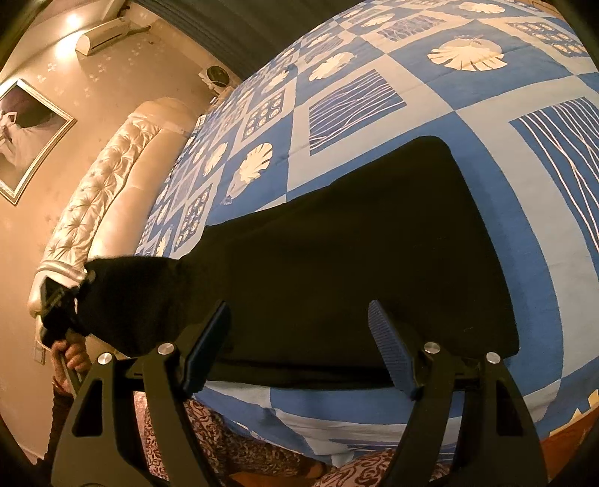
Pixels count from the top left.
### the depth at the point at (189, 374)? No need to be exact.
~6 centimetres

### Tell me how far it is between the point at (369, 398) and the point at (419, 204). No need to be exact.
~14 centimetres

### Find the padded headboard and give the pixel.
(112, 180)

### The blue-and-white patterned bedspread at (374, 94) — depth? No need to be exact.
~27 centimetres

